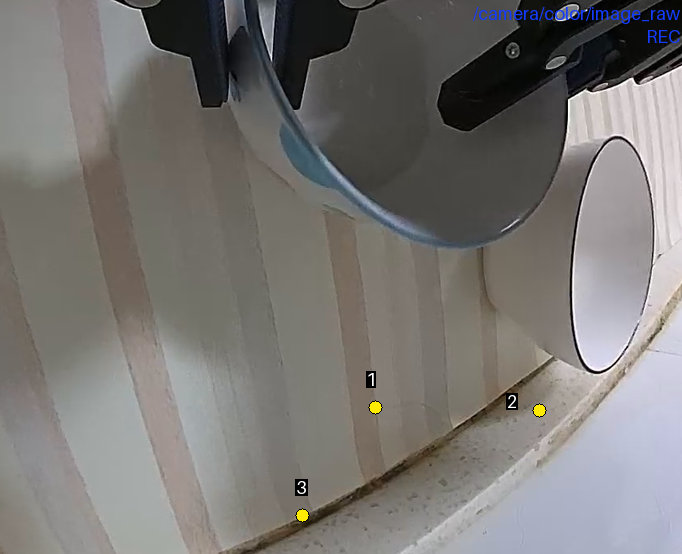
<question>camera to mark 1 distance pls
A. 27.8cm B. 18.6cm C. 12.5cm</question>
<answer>B. 18.6cm</answer>
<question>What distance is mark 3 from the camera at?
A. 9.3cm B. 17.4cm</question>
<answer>B. 17.4cm</answer>
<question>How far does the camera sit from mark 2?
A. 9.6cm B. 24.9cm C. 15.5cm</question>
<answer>B. 24.9cm</answer>
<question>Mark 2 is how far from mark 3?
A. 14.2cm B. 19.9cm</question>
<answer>A. 14.2cm</answer>
